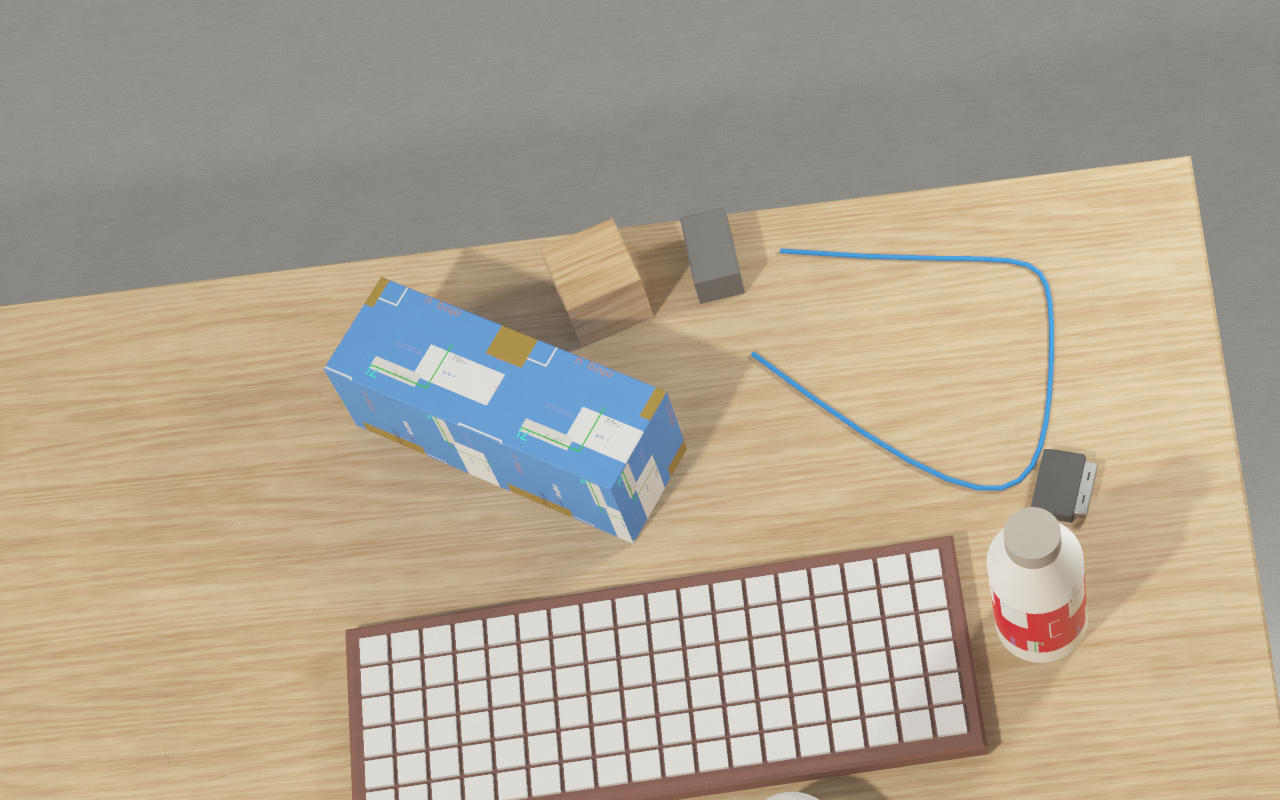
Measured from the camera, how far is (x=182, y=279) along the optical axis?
261.7 centimetres

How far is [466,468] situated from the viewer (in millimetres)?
1612

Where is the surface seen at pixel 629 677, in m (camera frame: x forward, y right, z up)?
(1.521, -0.006, -0.157)

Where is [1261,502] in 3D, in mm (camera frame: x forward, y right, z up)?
(2315, 536, -88)

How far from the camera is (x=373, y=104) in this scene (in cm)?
267.4

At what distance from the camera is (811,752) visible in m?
1.482

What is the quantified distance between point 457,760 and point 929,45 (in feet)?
4.154

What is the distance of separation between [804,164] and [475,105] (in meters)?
0.340

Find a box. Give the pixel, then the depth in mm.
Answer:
(508, 408), 1548 mm

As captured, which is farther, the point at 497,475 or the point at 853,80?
the point at 853,80

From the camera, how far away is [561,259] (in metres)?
1.621

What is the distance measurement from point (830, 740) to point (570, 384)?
0.830 ft

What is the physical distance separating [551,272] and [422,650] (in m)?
0.242

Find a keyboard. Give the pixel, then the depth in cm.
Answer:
[673, 684], 151.4 cm

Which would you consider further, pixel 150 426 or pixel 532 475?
pixel 150 426

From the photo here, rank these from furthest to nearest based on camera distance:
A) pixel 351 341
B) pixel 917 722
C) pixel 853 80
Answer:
1. pixel 853 80
2. pixel 351 341
3. pixel 917 722

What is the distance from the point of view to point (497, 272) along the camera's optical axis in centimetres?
168.2

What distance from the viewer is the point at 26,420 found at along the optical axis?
1691 mm

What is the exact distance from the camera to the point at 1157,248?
160.9cm
